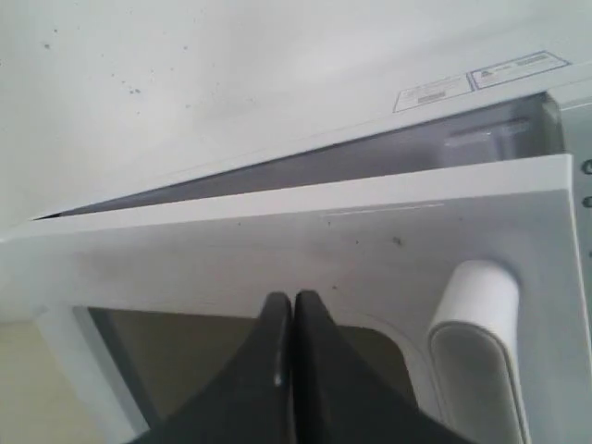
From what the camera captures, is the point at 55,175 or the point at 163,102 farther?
the point at 55,175

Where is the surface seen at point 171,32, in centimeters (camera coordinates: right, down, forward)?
(-14.4, -20.0, 54.0)

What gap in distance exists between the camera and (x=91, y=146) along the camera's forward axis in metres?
0.627

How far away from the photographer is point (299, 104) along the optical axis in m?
0.448

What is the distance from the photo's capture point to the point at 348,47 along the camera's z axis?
500 millimetres

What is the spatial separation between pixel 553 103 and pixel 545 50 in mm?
124

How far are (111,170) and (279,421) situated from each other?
0.625 m

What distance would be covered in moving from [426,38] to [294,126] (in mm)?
230

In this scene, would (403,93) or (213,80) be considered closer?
(403,93)

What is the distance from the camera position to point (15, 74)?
605 mm

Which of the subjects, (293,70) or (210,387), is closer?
(210,387)

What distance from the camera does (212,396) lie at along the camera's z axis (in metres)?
0.071

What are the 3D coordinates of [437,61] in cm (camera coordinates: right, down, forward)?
(12.8, -12.7, 41.2)

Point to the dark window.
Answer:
[175, 352]

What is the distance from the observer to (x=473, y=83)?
27.1 cm

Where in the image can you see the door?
[324, 240]

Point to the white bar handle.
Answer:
(472, 334)

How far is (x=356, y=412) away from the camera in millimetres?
67

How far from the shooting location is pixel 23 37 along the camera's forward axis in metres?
0.579

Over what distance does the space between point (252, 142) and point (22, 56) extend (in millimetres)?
442
